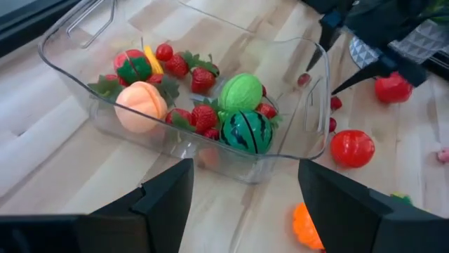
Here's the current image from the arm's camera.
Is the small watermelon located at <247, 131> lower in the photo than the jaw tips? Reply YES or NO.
NO
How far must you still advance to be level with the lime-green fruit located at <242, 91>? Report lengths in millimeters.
189
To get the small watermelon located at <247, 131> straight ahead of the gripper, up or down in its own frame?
down
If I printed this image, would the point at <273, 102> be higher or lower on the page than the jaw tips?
higher
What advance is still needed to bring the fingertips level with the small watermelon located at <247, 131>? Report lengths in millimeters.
127
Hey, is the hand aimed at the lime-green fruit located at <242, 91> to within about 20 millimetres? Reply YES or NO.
YES
